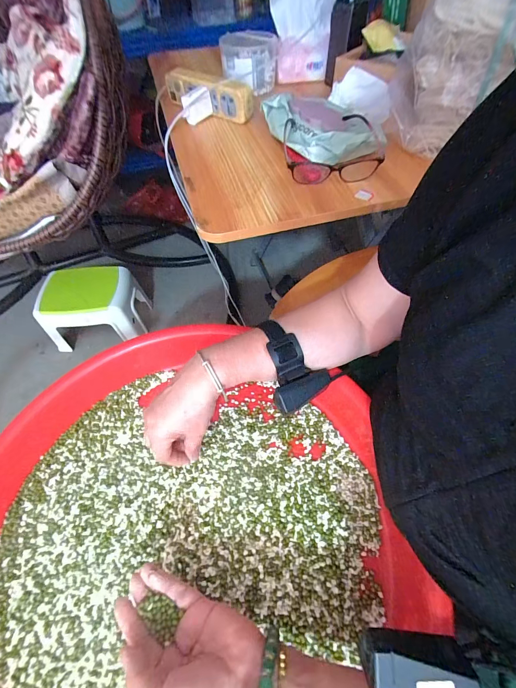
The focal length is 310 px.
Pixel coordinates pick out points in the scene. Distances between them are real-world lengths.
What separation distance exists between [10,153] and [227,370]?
57.8 cm

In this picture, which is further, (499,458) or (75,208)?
(75,208)

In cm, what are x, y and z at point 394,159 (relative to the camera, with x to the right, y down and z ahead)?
(22.4, -30.3, 50.7)

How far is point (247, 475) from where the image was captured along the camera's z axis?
1.257 ft

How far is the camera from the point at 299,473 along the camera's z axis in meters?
0.38

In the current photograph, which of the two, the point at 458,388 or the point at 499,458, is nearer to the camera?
the point at 499,458

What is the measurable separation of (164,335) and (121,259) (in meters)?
1.05

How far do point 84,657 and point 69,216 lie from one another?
670 millimetres

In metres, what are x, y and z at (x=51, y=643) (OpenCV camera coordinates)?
(-0.211, 0.306, 0.315)

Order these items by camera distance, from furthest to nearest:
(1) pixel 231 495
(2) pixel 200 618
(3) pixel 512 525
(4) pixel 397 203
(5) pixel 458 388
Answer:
(4) pixel 397 203 > (1) pixel 231 495 > (2) pixel 200 618 > (5) pixel 458 388 > (3) pixel 512 525

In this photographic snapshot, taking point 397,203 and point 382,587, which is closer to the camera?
point 382,587

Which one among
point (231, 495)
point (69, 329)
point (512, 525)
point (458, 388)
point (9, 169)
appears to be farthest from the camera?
point (69, 329)

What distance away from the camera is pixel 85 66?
498 millimetres

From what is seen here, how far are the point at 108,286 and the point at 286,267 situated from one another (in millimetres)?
717

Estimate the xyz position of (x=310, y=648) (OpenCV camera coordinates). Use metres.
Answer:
(0.050, 0.290, 0.295)

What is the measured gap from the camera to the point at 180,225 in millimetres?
1469

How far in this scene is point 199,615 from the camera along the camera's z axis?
275 millimetres

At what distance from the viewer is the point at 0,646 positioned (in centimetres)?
32.3

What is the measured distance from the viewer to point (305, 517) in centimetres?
34.9

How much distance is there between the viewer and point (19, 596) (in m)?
0.34

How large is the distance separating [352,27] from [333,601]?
38.07 inches

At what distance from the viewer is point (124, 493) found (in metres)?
0.39

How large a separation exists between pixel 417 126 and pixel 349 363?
39.7 cm
